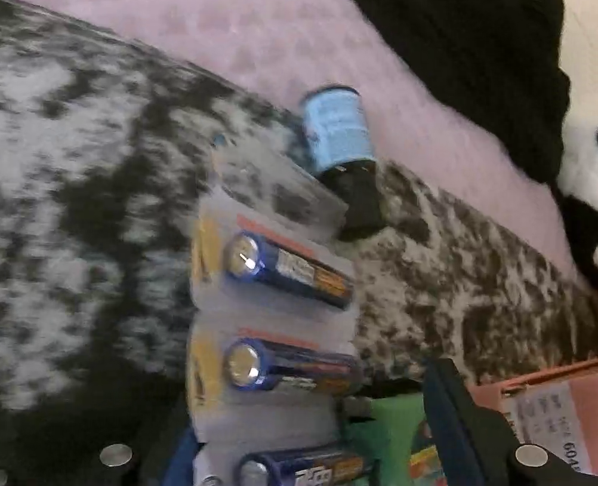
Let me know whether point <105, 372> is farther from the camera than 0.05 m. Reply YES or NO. YES
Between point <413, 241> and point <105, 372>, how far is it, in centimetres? Roughly 16.0 cm in a straight line.
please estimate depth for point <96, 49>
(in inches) 4.6 in or so.
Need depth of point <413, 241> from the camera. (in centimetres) The depth is 19.9 cm.
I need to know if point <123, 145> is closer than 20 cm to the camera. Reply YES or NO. YES
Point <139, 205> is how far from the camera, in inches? 4.4 in or so.
